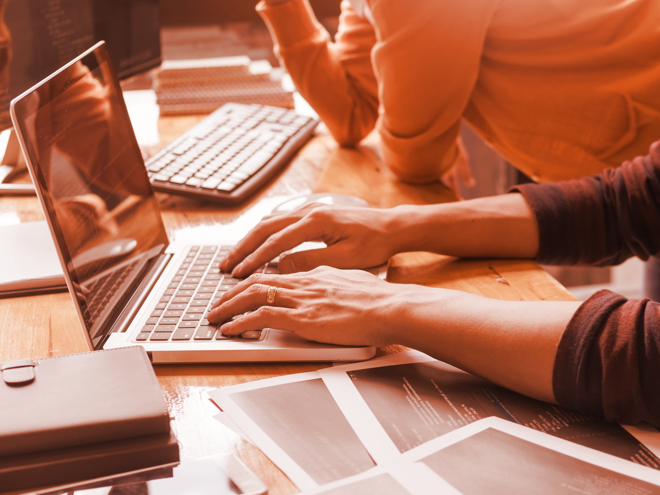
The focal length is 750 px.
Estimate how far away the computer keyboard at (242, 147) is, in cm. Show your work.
Edges: (150, 181), (317, 119)
Actual size ≈ 30.5 cm
Apparent size = sqrt((317 - 150)^2 + (181 - 119)^2) = 178 px
Distance = focal length * actual size / apparent size = 750 * 30.5 / 178 = 128.5 cm
